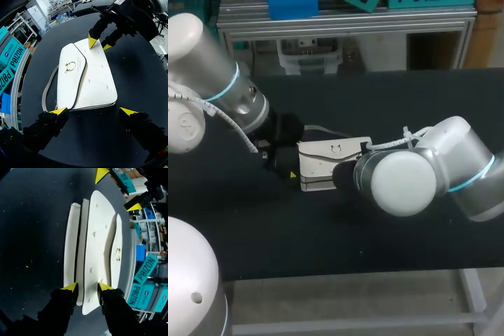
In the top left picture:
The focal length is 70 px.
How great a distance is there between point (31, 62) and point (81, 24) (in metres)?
0.413

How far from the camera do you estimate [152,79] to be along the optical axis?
0.144 m

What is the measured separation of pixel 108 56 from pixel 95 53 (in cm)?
7.1

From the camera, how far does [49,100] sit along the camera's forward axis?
0.774 ft

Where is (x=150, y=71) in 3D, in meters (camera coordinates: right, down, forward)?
(0.197, -0.039, 0.153)

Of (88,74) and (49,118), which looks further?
(88,74)

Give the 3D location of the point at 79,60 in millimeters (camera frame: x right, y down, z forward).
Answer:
(-11, -58, 174)

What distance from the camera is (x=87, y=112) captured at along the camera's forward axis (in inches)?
7.15

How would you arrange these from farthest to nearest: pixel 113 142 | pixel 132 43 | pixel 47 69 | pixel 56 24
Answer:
1. pixel 56 24
2. pixel 47 69
3. pixel 132 43
4. pixel 113 142

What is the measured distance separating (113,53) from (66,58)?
15.1cm

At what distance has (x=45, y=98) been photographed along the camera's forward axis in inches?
9.61

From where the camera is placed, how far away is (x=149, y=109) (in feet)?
0.415

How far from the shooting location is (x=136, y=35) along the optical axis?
209 millimetres

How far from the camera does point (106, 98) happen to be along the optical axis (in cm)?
12.5

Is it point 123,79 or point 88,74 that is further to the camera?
point 123,79

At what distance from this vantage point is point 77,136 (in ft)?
0.547

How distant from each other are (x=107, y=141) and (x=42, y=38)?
816 mm

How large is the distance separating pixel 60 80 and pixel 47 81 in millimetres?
127

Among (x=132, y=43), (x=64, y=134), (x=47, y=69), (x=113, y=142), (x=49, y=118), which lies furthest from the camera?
(x=47, y=69)

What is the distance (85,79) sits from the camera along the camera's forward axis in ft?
0.505

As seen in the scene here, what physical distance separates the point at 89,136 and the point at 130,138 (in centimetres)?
10.6

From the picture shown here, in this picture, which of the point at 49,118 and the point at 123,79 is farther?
the point at 123,79

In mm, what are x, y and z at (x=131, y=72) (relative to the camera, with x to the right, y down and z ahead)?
(132, -33, 175)
